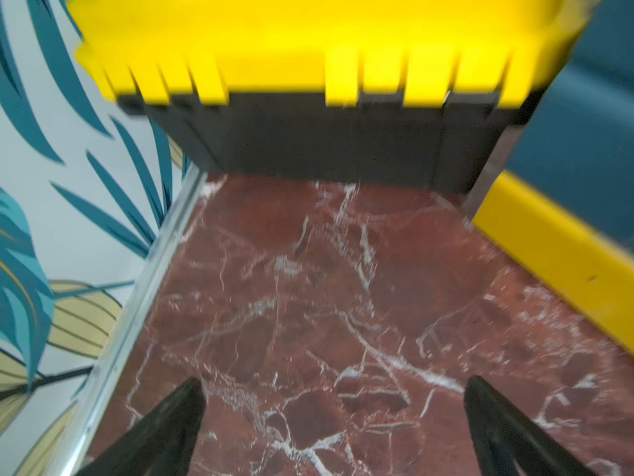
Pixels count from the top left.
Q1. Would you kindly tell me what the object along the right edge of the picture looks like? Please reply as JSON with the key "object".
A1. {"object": "blue and yellow box-like object"}

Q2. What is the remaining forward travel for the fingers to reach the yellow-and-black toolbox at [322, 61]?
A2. 134 mm

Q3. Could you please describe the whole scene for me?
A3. A reddish-brown marbled surface with white veins fills the middle of the view, with a bright yellow and black container at the top and a blue and yellow object on the right. On the left is a pale strip beside a white surface patterned with blue and yellowish leaves. Two dark, blurry gripper fingers reach in from the bottom edge.

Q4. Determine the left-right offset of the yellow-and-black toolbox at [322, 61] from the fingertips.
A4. 6 mm to the left

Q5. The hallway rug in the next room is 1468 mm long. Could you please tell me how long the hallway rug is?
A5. The hallway rug is 1468 mm long.

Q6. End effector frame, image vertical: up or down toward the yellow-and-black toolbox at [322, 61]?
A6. up

